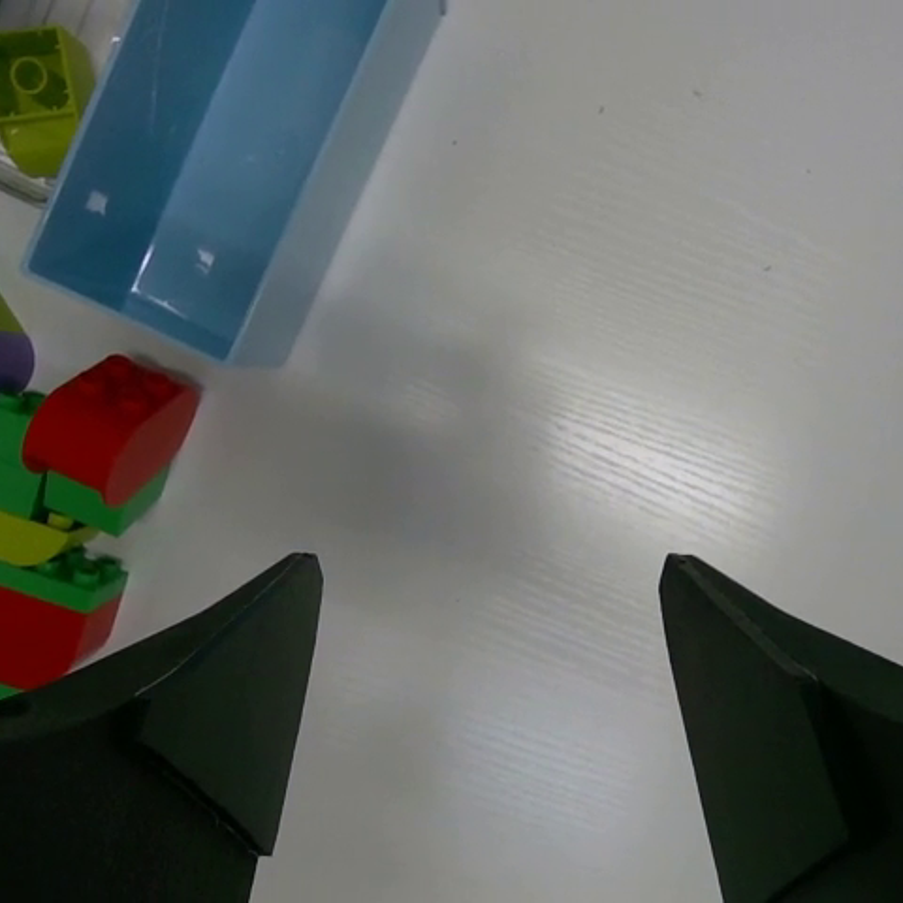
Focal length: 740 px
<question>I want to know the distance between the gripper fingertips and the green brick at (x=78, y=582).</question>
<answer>~22.1 cm</answer>
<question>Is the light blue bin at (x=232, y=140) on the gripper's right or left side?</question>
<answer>left</answer>
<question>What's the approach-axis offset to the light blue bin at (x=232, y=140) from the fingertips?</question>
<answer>~21.4 cm</answer>
